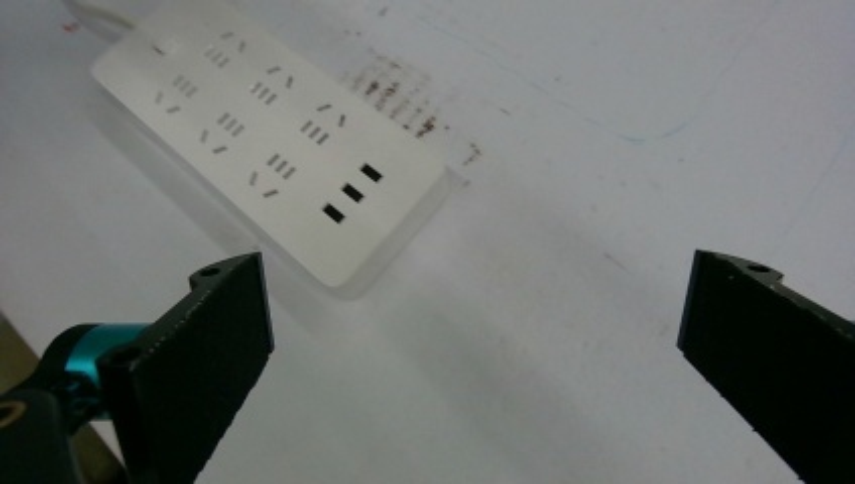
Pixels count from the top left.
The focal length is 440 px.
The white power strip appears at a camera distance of 8.7 in.
